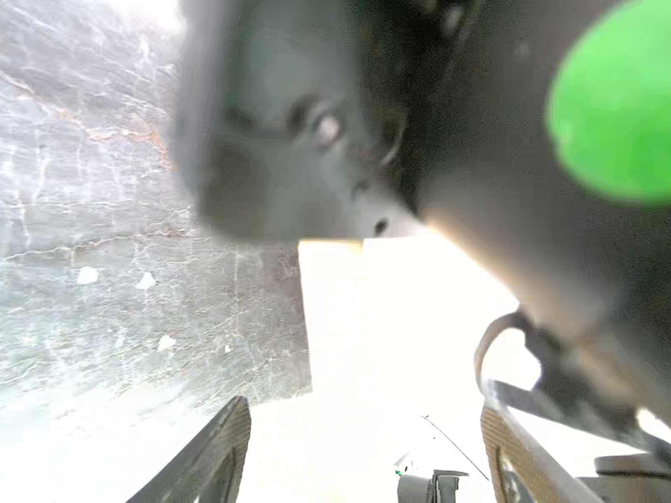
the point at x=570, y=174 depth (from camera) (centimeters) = 3
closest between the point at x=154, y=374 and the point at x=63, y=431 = point at x=63, y=431
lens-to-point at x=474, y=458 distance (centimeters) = 42
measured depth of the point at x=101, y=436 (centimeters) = 17
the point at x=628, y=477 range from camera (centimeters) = 18
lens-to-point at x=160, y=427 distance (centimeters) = 20
